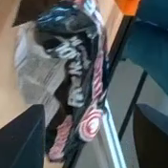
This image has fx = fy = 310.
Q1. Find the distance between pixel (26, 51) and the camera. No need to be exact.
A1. The range from the camera to pixel (26, 51) is 9 inches.

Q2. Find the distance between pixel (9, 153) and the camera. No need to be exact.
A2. The range from the camera to pixel (9, 153) is 3 inches.

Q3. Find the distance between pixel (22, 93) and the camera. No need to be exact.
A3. The range from the camera to pixel (22, 93) is 10 inches.

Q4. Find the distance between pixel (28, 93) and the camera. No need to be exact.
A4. The range from the camera to pixel (28, 93) is 10 inches.

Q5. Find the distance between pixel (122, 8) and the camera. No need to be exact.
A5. The range from the camera to pixel (122, 8) is 10 inches.

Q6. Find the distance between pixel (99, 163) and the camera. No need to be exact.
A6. The range from the camera to pixel (99, 163) is 12 inches.

